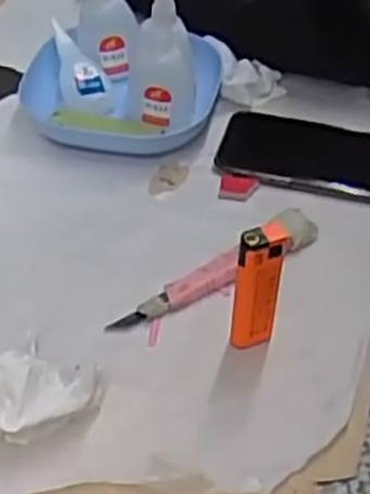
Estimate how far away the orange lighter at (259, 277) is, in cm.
45.2
